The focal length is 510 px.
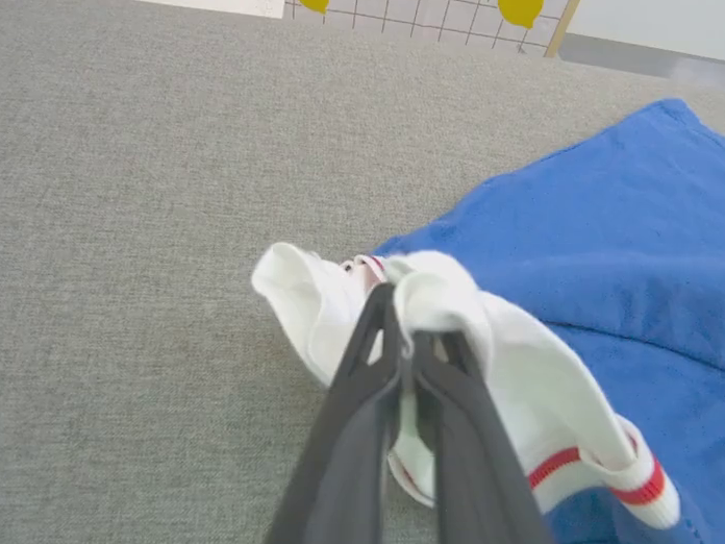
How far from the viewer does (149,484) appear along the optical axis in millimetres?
158

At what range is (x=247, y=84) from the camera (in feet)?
0.937

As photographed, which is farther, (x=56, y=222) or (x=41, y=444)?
(x=56, y=222)

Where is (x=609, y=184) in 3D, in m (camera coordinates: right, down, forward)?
(0.134, -0.048, 0.267)

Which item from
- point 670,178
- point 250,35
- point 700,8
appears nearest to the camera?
point 670,178

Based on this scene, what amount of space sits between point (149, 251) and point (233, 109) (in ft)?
0.330

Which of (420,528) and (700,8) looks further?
(700,8)

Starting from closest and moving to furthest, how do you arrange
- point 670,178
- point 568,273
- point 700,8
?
point 568,273, point 670,178, point 700,8

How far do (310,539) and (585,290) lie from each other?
0.172 m

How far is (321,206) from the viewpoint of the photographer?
23.2 cm

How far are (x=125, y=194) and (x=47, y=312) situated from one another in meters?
0.061

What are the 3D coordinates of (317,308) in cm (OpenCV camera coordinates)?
(-1.2, 0.9, 13.2)

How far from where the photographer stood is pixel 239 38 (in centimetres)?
32.4

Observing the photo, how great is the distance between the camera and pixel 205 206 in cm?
22.3

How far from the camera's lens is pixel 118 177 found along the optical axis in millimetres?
227

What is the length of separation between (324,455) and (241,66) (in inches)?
11.01

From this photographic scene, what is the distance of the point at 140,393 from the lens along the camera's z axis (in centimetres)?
17.3

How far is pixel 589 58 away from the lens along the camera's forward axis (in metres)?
1.089

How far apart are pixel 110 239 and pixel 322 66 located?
17.3cm

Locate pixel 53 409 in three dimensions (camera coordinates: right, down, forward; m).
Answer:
(-0.100, 0.044, 0.167)

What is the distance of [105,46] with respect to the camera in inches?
11.50

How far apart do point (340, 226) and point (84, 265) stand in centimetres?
10.2
